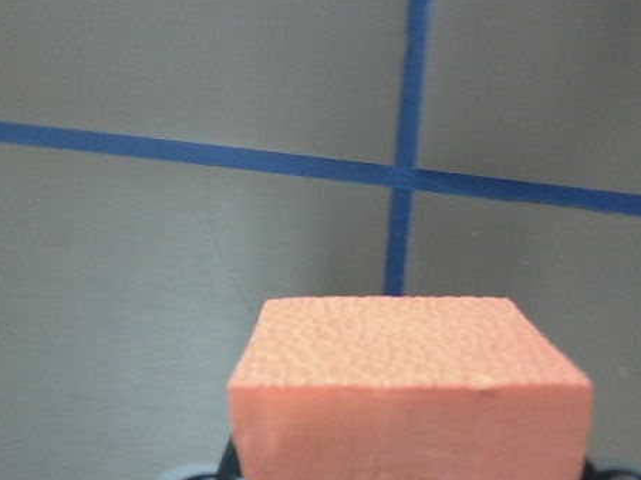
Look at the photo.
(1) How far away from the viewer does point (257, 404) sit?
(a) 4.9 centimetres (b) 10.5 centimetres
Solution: b
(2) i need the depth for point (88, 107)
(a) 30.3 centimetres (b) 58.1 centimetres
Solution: a
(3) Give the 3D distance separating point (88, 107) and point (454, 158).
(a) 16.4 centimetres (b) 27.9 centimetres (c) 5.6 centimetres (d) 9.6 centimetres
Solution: a
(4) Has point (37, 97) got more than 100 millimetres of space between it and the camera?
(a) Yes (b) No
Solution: a
